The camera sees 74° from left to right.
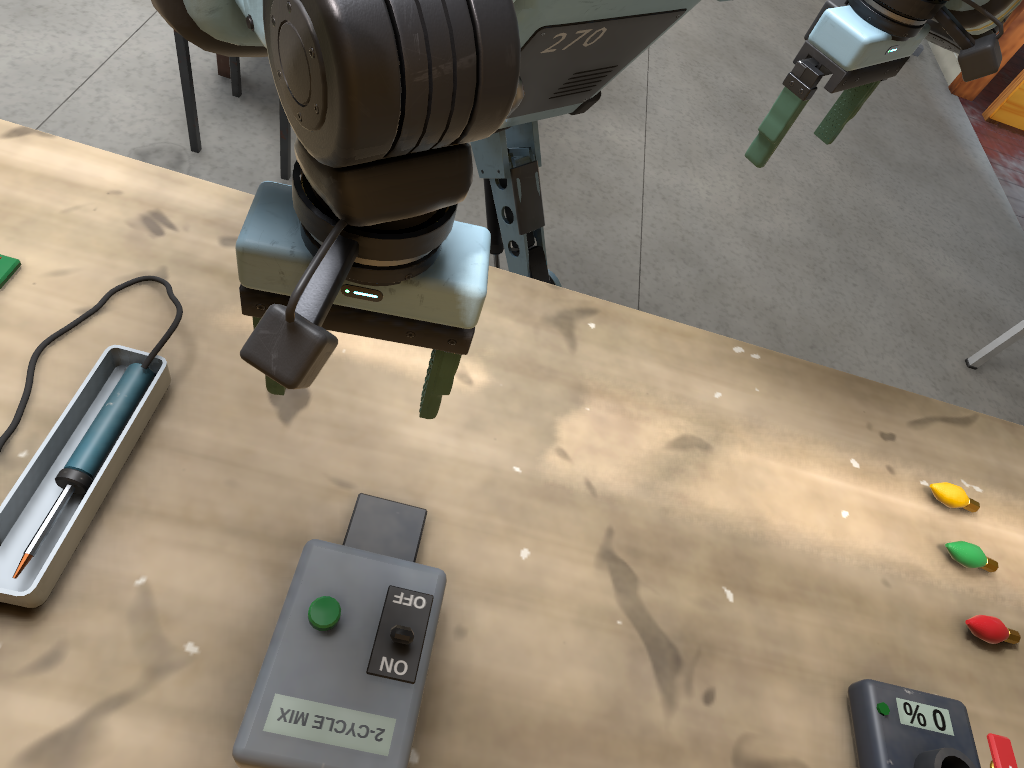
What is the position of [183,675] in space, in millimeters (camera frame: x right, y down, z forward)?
(-230, 204, 471)

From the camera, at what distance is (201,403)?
0.590m

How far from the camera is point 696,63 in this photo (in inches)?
124.06

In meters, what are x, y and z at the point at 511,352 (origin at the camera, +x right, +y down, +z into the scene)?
(-0.001, -0.033, 0.714)

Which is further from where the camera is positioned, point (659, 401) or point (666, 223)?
point (666, 223)

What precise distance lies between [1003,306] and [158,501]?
3.091 metres

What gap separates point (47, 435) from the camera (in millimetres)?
540

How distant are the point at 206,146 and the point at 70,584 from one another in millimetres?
1850

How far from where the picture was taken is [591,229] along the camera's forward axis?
2261 millimetres

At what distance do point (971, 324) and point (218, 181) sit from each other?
8.723 feet

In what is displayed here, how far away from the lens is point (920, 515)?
733 millimetres

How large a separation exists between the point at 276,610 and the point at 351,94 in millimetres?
421

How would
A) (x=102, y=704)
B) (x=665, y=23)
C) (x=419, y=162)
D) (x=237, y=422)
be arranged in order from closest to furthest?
(x=419, y=162) < (x=102, y=704) < (x=237, y=422) < (x=665, y=23)

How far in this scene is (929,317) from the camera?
97.63 inches

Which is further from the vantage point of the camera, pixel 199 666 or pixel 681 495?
pixel 681 495

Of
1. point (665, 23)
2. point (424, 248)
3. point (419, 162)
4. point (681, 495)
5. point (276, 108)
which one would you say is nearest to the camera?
point (419, 162)

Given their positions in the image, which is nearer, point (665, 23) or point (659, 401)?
point (659, 401)

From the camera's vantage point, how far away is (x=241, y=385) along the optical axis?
0.610 m

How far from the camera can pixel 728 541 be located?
2.134 ft

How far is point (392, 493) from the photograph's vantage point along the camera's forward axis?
58.9 centimetres

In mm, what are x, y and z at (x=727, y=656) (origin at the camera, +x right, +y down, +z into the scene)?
(187, 236, 583)

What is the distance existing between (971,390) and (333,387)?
2.408 m

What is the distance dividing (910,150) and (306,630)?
3662 millimetres
